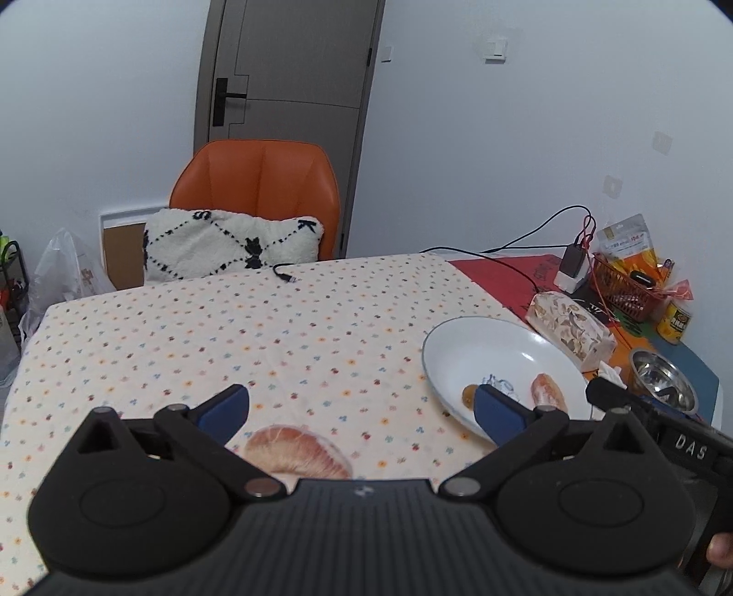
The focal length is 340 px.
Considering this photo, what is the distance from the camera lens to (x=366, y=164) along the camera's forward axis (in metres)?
1.728

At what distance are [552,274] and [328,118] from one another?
138.4 centimetres

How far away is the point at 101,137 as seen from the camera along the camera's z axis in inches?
41.67

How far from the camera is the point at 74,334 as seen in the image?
0.320 m

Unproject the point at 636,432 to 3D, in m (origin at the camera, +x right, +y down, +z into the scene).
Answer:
(0.077, 0.035, 0.069)

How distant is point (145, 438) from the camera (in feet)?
0.262

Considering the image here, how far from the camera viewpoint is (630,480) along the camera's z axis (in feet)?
0.159

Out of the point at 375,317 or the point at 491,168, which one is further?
the point at 491,168

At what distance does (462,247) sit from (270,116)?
3.594 ft

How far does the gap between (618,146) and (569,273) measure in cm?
42.2

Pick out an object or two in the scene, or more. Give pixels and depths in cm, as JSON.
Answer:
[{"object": "pale pink peeled pomelo segment", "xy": [298, 452], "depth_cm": 25.1}, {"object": "white round plate", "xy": [458, 339], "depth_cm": 40.2}, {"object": "dotted tablecloth", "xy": [183, 330], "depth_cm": 37.5}]

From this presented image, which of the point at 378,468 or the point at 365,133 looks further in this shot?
the point at 365,133

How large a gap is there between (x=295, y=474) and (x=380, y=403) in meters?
0.118

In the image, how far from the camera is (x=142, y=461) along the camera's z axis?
58 millimetres

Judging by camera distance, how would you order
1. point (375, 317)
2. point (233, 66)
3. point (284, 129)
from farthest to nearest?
point (284, 129) → point (233, 66) → point (375, 317)

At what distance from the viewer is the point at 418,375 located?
37.4cm

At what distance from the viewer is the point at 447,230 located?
4.317 ft

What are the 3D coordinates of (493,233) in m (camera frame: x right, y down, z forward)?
(0.455, -0.258, 1.116)
